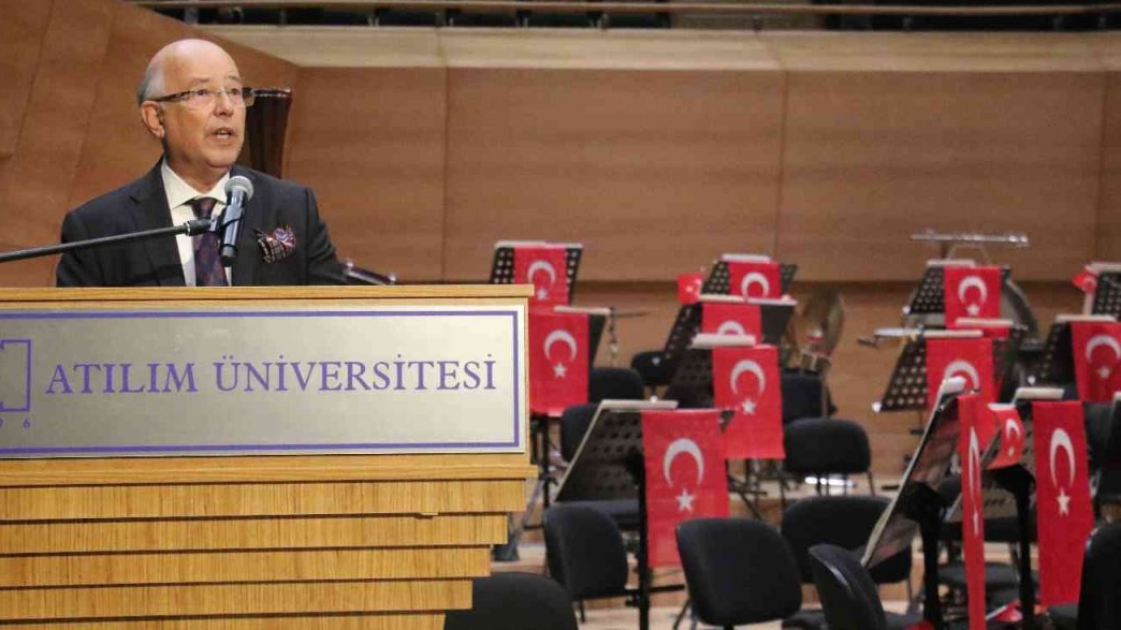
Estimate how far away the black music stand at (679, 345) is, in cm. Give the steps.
Edge pixels: (699, 301), (665, 382)
Actual size parallel to the image plane ≈ 43.3 cm
Apparent size = √((699 - 665)² + (382 - 301)²) = 88 px
Focal length ≈ 3530 px
Depth = focal length · actual size / apparent size = 3530 · 43.3 / 88 = 1736.9 cm
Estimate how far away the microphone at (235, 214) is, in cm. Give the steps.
Edge pixels: (245, 176), (222, 257)
Actual size parallel to the image plane ≈ 12.4 cm
Apparent size = √((245 - 222)² + (257 - 176)²) = 84 px
Depth = focal length · actual size / apparent size = 3530 · 12.4 / 84 = 521.1 cm
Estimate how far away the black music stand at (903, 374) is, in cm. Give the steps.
Edge pixels: (908, 337), (908, 411)
Actual size parallel to the image plane ≈ 31.0 cm
Apparent size = 411 - 337 = 74 px
Depth = focal length · actual size / apparent size = 3530 · 31.0 / 74 = 1478.8 cm
